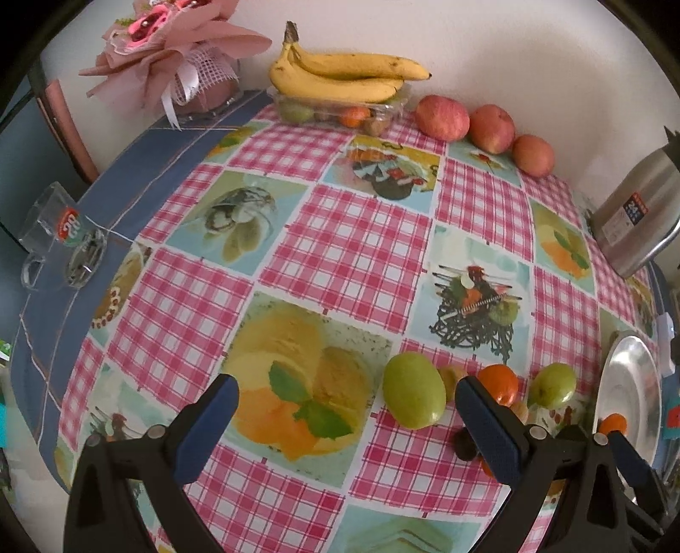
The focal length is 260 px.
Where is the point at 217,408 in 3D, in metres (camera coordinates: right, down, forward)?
(-0.047, 0.040, 0.082)

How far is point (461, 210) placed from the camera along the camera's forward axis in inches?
9.69

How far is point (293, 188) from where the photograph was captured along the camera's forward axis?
248mm

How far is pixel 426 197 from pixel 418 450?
23.6 centimetres

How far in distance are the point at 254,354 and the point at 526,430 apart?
0.173 metres

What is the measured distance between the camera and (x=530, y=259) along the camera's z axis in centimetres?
22.8

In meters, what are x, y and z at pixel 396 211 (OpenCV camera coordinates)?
(0.050, -0.086, 0.240)

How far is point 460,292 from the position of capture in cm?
20.9

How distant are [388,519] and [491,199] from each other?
33.2 cm

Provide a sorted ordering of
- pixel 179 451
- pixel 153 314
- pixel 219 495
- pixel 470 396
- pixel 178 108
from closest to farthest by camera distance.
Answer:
1. pixel 179 451
2. pixel 470 396
3. pixel 219 495
4. pixel 153 314
5. pixel 178 108

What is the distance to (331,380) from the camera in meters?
0.177

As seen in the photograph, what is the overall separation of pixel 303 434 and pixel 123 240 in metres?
0.286

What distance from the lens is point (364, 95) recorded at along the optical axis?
247 millimetres

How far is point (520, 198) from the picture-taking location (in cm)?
26.5

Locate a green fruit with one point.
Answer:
[414,396]

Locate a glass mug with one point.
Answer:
(59, 243)

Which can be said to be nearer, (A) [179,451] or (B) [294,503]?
(A) [179,451]

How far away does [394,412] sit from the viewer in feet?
0.488

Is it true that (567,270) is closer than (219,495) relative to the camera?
No
